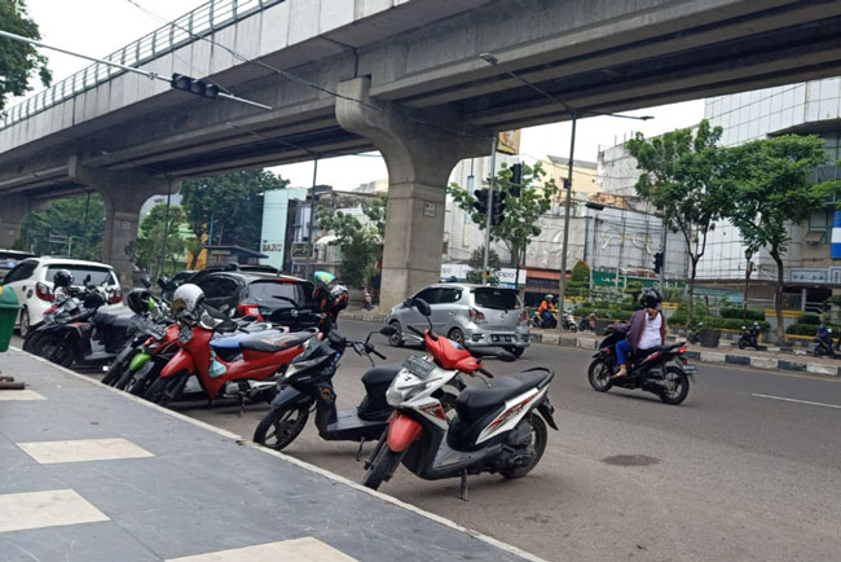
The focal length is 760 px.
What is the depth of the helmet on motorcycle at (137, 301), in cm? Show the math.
Edges: (137, 288), (137, 314)
Actual size ~ 28.3 cm
Size in pixels = 314 - 288 = 26 px
Distance = focal length * actual size / size in pixels = 760 * 28.3 / 26 = 827.2 cm
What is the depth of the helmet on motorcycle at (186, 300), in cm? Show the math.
Edges: (188, 283), (187, 315)
Actual size ~ 29.9 cm
Size in pixels = sqrt((188 - 187)**2 + (315 - 283)**2) = 32 px
Distance = focal length * actual size / size in pixels = 760 * 29.9 / 32 = 710.1 cm
